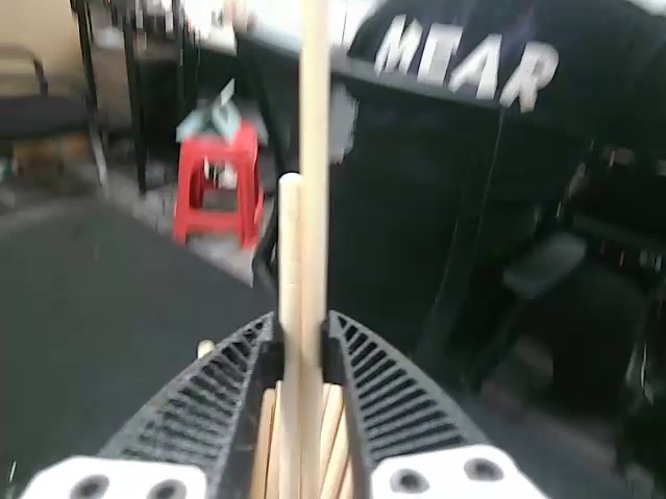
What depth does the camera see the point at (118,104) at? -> I'd say 146.6 centimeters.
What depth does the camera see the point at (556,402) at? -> I'd say 114.9 centimeters.
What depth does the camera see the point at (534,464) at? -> I'd say 34.6 centimeters.
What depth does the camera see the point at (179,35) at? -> I'd say 135.2 centimeters.
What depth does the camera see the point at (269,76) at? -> I'd say 66.7 centimeters.
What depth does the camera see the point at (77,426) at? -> I'd say 33.5 centimeters.
